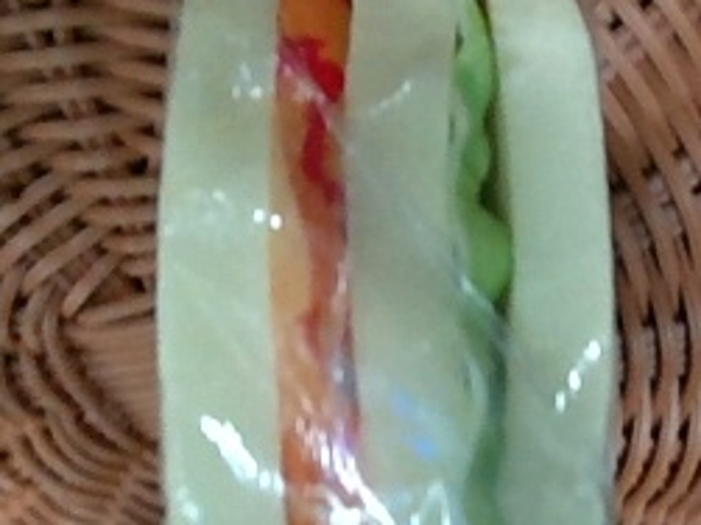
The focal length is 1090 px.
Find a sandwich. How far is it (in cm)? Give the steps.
Position in the image: (392, 462)
Endpoints: (161, 426), (613, 415)
Size in pixels = √((613 − 161)² + (426 − 415)²) = 452 px
True size ≈ 4.9 cm
Depth = focal length × true size ÷ size in pixels = 1090 × 4.9 ÷ 452 = 11.8 cm
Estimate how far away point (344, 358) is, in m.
0.115
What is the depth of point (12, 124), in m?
0.159
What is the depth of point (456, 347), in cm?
11.7
